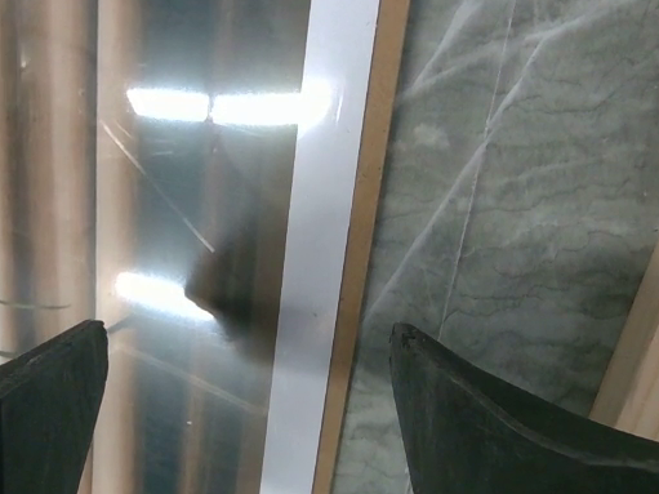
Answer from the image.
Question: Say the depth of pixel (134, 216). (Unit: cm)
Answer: 16.7 centimeters

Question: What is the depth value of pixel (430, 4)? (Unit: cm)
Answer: 13.9 centimeters

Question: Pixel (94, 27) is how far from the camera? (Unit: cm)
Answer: 15.9 centimeters

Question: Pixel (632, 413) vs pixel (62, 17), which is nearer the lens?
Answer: pixel (632, 413)

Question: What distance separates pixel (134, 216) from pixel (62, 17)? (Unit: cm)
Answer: 6.3 centimeters

